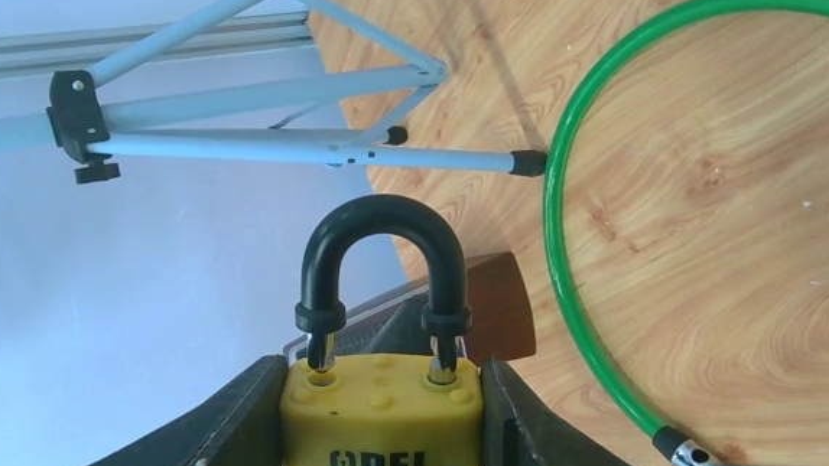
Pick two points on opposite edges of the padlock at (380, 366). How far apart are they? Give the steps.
Actual size ~ 4.1 cm
Opposite edges: (294, 365), (476, 368)
Size in the image = sqrt((476 - 294)**2 + (368 - 365)**2) = 182 px
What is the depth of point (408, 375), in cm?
13.6
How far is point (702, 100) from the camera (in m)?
0.336
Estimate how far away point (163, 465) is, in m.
0.084
